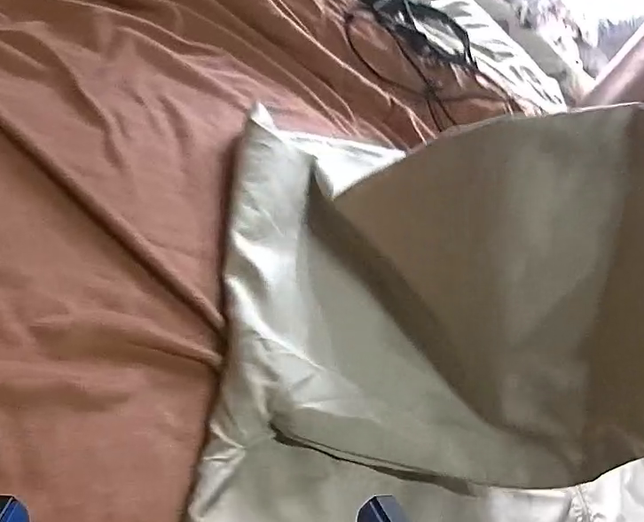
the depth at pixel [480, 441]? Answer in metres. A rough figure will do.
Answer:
0.32 m
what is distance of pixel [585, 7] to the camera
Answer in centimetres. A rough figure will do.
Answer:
177 cm
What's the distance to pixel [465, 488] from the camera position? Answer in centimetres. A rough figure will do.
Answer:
31 cm
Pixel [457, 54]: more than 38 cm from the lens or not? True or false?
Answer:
true
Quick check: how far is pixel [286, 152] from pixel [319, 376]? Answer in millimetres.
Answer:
221 mm
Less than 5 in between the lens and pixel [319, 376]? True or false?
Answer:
false
